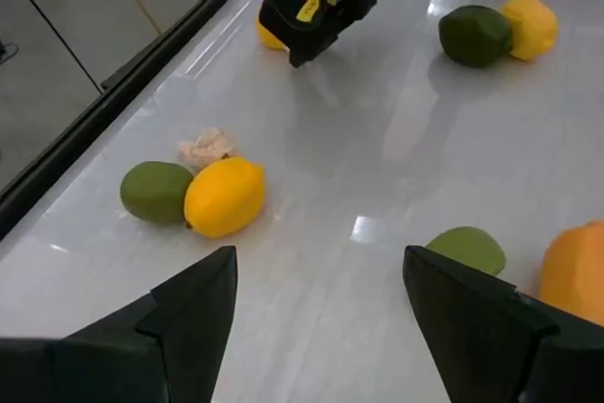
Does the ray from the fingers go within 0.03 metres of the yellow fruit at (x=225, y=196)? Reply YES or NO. NO
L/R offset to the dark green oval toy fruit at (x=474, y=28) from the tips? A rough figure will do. Right by 0.17 metres
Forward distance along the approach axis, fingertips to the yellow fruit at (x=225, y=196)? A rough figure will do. 0.15 metres
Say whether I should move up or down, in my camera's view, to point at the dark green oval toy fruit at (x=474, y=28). Up
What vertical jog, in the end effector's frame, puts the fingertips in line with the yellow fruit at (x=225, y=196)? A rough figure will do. Down by 0.03 metres
